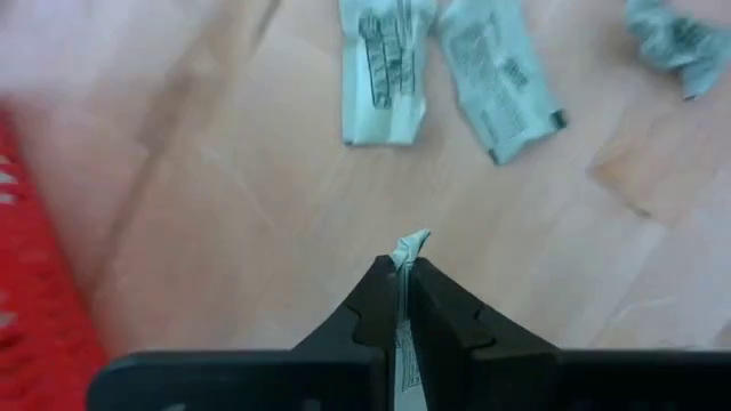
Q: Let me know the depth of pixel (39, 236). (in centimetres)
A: That's 12.8 centimetres.
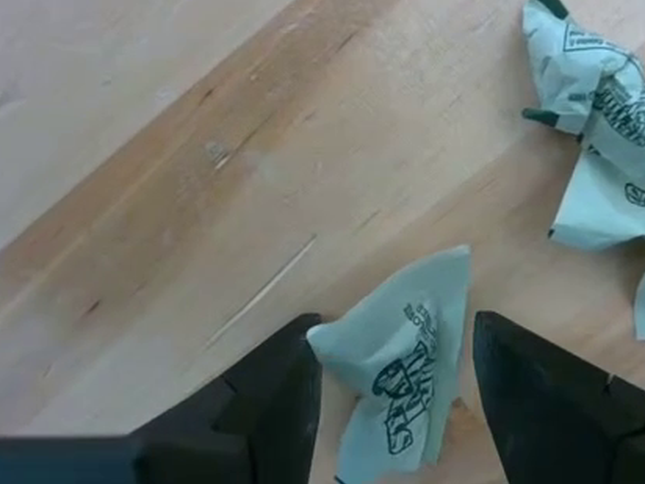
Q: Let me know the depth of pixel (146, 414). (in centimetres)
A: That's 11.1 centimetres.
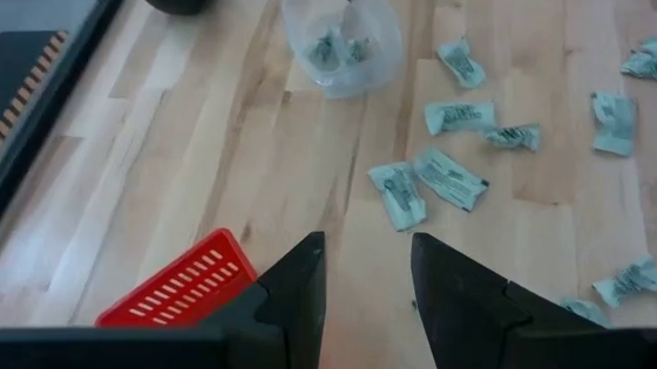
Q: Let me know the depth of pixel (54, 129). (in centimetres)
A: That's 43.7 centimetres.
